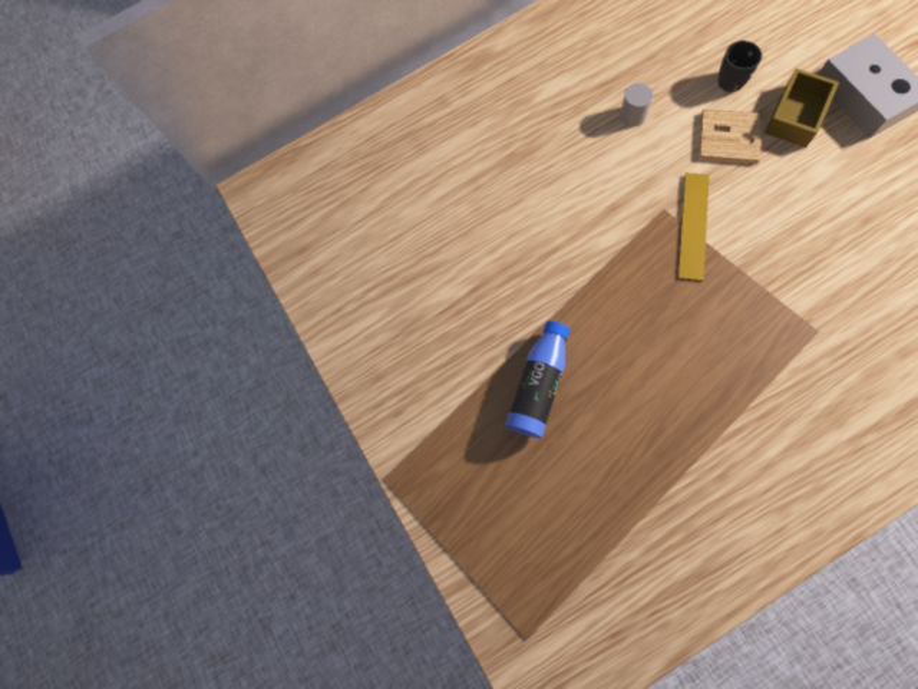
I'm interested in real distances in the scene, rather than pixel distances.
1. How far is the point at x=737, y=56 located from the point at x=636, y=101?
6 in
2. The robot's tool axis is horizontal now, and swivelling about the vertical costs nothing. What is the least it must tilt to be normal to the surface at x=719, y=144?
90°
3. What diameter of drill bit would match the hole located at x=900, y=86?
1 in
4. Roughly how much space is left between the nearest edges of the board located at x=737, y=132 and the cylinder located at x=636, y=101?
3 in
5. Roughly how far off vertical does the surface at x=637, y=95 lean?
90°
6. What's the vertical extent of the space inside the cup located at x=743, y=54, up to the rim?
2 in
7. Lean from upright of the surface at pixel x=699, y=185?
90°
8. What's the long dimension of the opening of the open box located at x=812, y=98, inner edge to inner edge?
3 in
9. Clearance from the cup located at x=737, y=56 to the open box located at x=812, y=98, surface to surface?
2 in
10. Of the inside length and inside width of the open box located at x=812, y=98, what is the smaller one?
2 in
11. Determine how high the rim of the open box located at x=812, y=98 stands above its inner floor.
1 in
